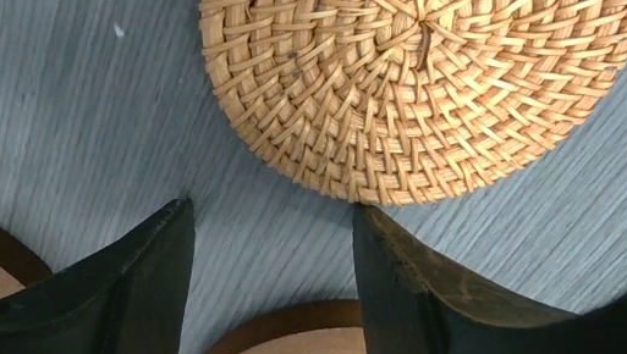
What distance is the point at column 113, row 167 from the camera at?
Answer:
14.0 centimeters.
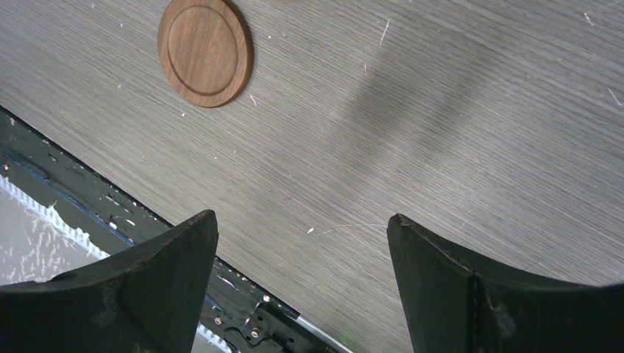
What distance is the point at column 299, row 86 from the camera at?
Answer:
24.6 centimeters.
